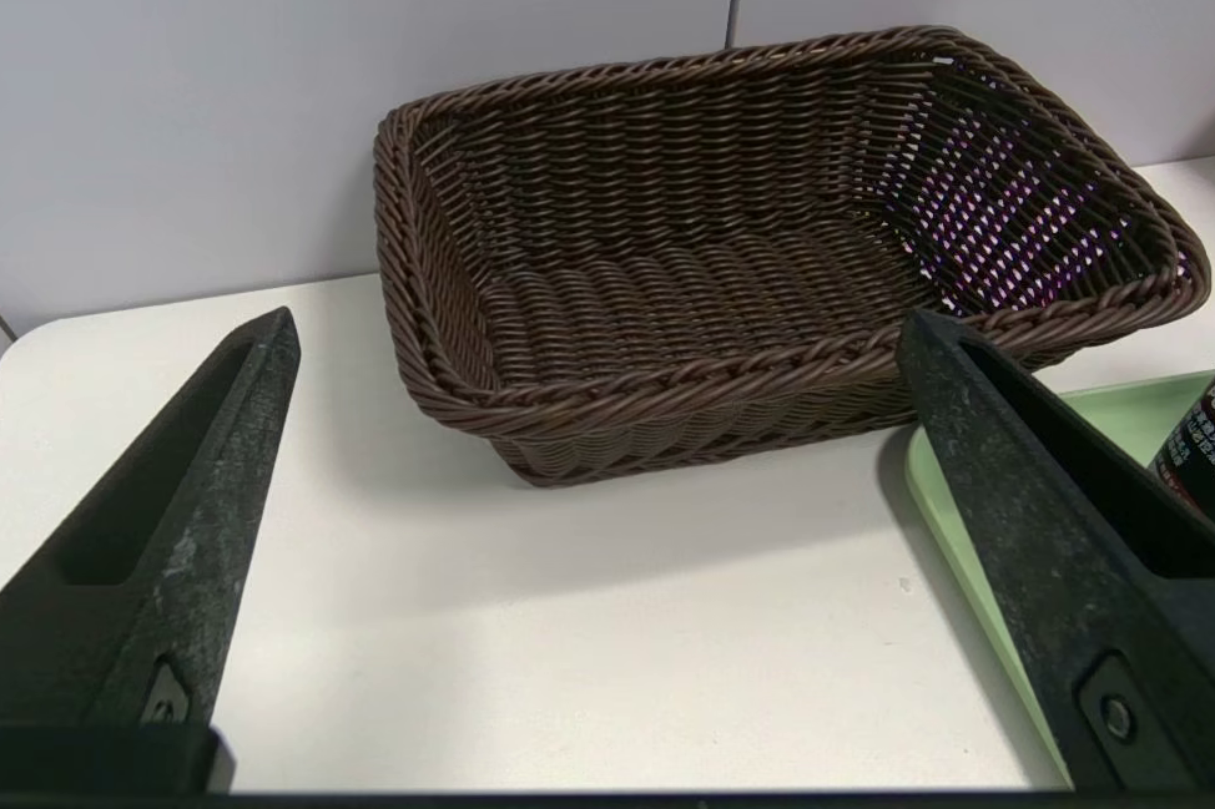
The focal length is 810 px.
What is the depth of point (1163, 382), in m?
0.356
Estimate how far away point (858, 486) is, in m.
0.345
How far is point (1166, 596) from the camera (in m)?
0.070
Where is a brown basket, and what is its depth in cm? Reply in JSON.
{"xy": [734, 234], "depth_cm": 44.1}
